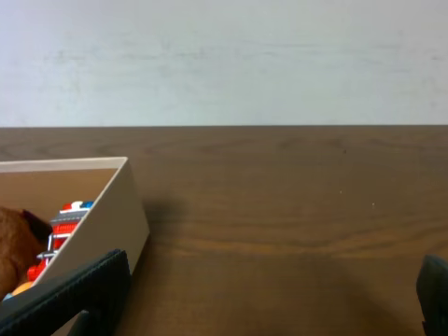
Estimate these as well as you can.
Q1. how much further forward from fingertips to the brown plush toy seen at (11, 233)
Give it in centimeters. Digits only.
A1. 14.1

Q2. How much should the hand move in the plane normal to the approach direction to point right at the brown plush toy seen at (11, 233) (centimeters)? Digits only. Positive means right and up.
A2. [-22.7, -9.2]

